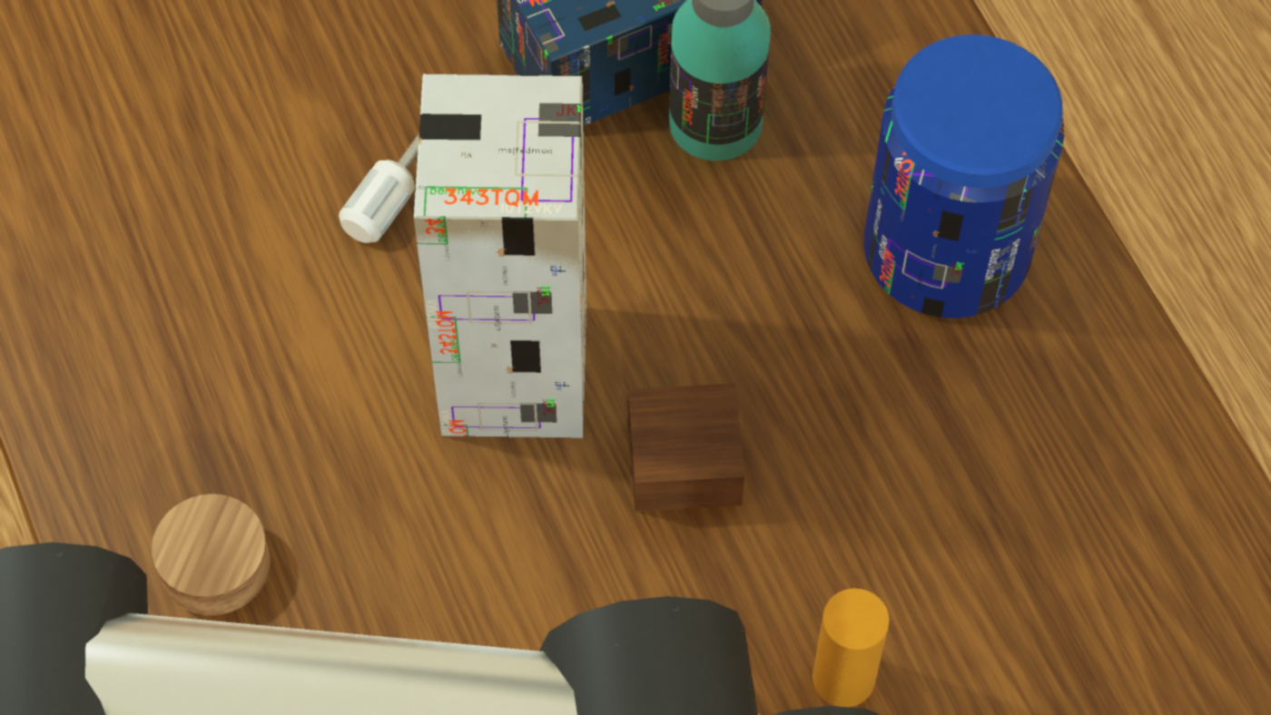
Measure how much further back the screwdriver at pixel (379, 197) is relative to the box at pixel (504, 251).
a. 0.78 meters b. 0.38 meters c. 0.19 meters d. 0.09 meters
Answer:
c.
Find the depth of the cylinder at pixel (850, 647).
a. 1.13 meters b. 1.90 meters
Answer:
a.
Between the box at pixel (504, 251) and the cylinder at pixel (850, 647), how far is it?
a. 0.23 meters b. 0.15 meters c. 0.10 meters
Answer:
a.
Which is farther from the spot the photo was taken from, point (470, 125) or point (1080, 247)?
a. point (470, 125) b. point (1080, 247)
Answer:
b.
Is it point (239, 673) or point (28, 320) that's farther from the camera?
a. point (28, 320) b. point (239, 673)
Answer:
a.
